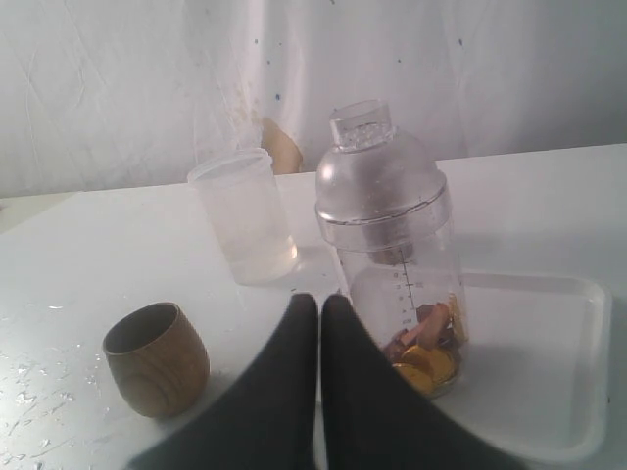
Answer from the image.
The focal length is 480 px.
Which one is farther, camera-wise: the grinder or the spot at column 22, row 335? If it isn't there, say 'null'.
null
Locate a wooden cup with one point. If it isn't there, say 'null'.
column 158, row 357
